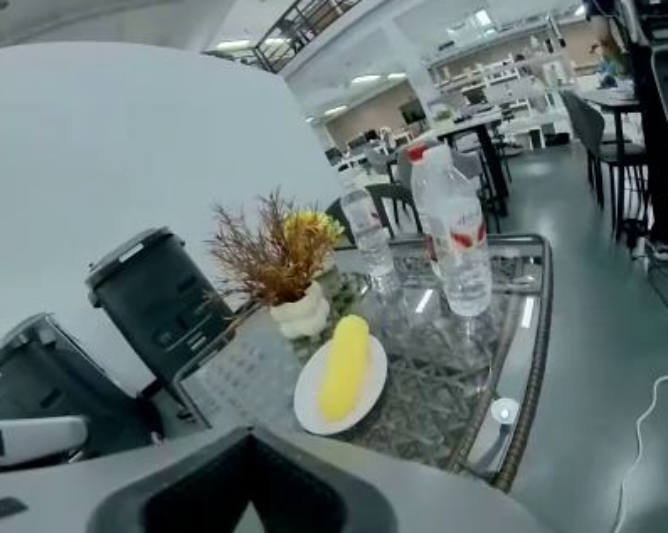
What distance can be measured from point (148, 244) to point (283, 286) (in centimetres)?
102.1

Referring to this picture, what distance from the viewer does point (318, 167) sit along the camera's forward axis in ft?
10.643

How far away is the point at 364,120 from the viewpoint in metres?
5.217

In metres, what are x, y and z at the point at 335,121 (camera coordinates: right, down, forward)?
(0.160, -3.086, 5.346)

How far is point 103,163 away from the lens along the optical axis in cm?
136.5

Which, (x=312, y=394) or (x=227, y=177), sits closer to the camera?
(x=312, y=394)

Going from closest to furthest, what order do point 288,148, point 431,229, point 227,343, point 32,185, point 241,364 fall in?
1. point 431,229
2. point 241,364
3. point 227,343
4. point 32,185
5. point 288,148

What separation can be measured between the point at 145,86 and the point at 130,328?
87.20 inches

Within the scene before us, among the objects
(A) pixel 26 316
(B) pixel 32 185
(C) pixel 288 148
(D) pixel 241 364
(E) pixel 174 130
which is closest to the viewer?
(D) pixel 241 364

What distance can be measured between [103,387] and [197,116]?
2423mm

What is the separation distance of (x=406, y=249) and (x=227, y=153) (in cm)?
225.8

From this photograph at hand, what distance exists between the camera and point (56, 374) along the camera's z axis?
2.075 ft

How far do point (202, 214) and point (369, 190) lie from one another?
1.375 meters

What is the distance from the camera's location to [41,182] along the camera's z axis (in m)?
0.998

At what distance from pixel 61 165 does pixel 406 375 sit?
230.4 cm

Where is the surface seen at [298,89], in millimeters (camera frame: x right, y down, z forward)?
(-523, -3678, 4905)

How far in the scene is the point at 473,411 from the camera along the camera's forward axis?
0.257m

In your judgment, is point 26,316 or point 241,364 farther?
point 26,316

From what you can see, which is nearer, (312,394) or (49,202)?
(312,394)

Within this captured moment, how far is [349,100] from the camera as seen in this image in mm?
5050

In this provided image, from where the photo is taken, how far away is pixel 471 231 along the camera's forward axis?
32.0 cm

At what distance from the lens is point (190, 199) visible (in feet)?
6.308

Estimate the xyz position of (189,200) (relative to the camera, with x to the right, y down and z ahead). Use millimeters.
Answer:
(-1174, -596, 1906)
